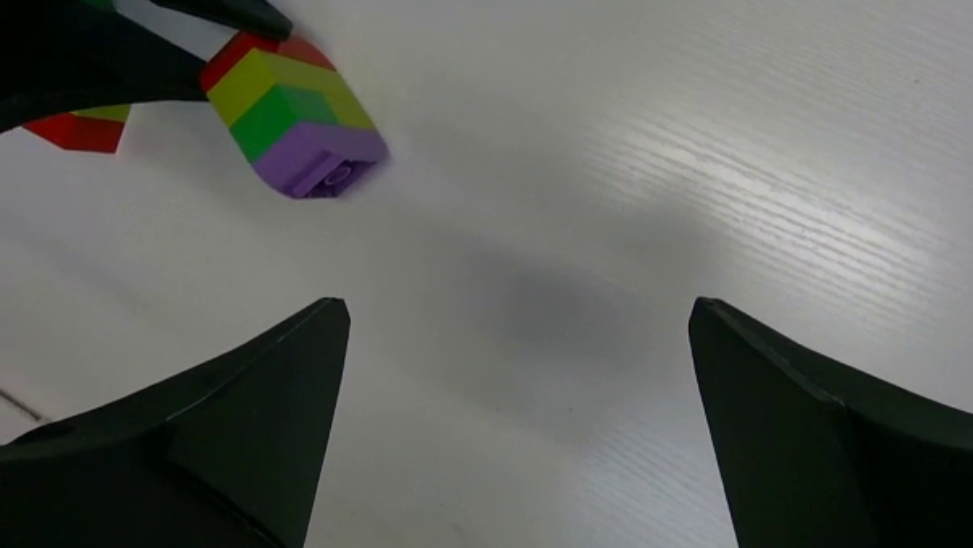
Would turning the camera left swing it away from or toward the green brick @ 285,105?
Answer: toward
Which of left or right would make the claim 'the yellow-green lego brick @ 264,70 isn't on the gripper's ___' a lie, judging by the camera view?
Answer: left
